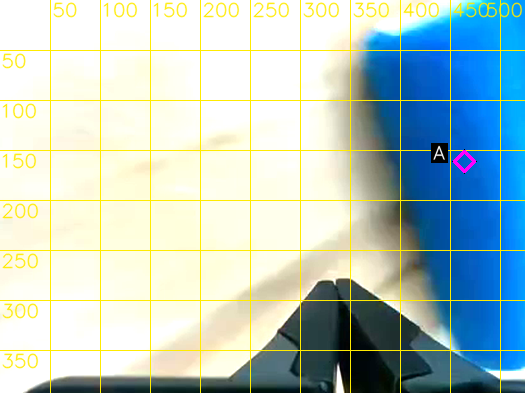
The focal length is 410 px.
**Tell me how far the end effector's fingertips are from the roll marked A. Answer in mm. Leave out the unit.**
50

